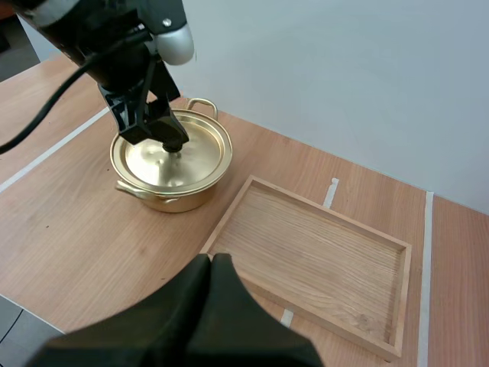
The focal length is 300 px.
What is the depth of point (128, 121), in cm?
27.9
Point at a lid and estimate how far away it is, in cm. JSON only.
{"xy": [157, 171], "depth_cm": 39.0}
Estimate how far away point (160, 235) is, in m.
0.412
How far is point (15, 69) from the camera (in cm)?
170.9
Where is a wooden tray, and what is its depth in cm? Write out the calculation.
Location: (331, 269)
Edges: (224, 213), (405, 306)
Size in the image = √((405 - 224)² + (306 - 213)²) = 203 px
Real size ≈ 25.8 cm
Depth = focal length × real size / size in the image = 300 × 25.8 / 203 = 38.1 cm
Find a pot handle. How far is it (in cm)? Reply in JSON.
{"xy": [192, 101], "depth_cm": 47.3}
